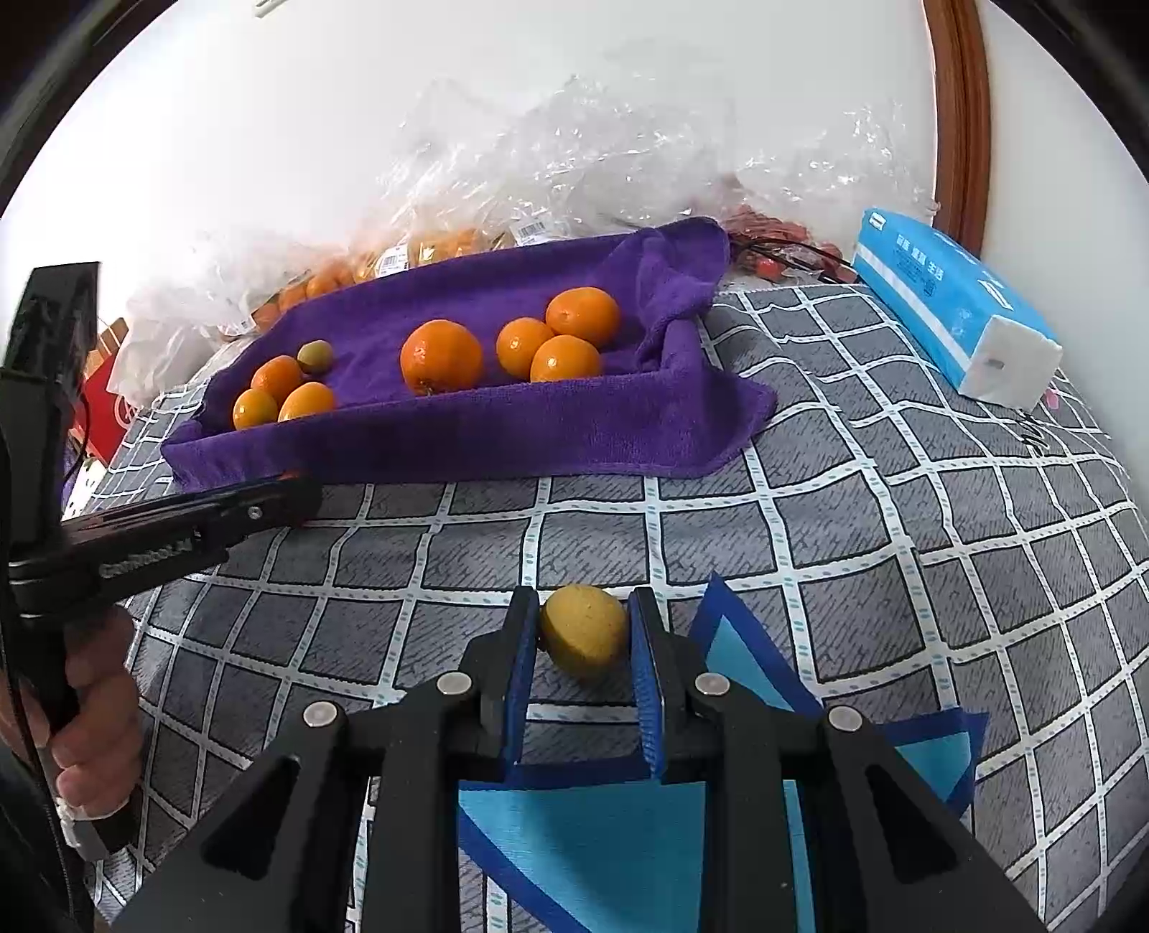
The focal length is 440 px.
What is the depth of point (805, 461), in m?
0.158
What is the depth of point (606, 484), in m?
0.171
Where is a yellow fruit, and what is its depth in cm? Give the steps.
Location: (584, 630)
Edge pixels: (560, 669), (607, 593)
Apparent size = sqrt((607 - 560)^2 + (669 - 593)^2) = 89 px
True size: about 2.3 cm
Depth = focal length * true size / apparent size = 440 * 2.3 / 89 = 11.4 cm
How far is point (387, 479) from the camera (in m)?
0.188
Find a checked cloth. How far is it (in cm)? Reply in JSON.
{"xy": [897, 545], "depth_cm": 11.7}
